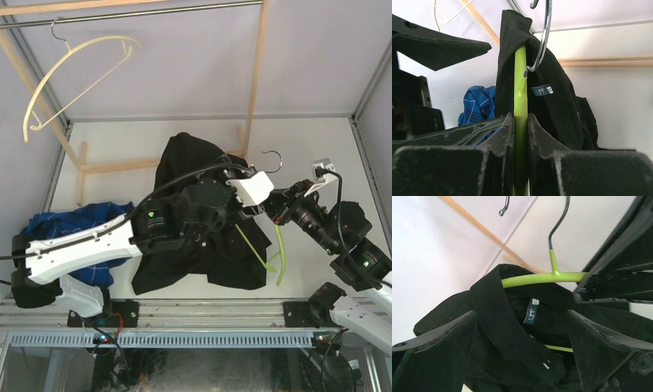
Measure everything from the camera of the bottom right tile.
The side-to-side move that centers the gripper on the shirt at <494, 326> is 2.9 cm to the left.
